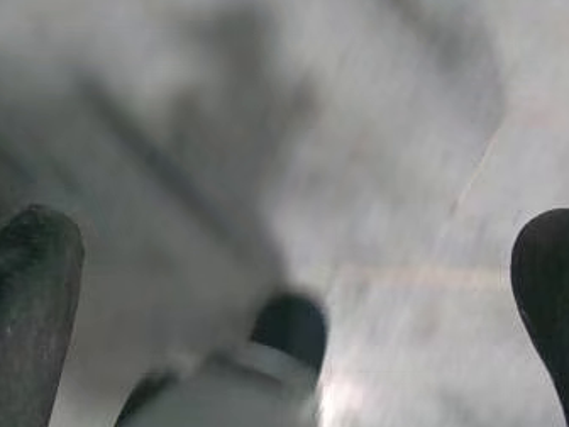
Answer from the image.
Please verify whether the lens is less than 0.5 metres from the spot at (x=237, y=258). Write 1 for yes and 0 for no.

0

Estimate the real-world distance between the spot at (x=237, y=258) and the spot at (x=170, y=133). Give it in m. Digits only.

0.135

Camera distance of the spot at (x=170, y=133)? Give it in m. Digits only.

0.652

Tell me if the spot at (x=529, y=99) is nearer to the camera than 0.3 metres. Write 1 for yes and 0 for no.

0

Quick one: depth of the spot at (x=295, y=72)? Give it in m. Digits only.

0.655

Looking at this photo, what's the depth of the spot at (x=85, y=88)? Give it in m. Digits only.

0.658

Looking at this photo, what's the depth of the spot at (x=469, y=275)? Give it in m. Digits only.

0.640

